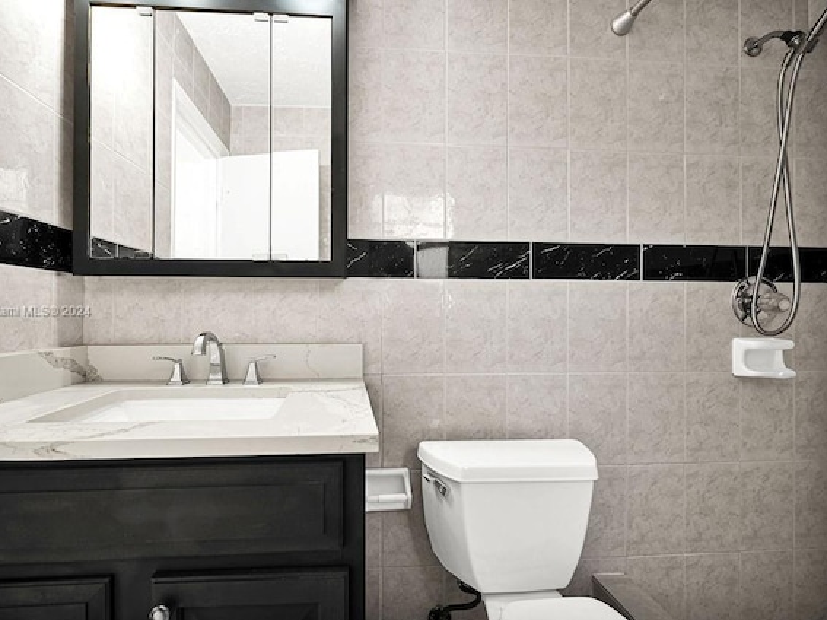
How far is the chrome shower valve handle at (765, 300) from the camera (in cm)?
170.1
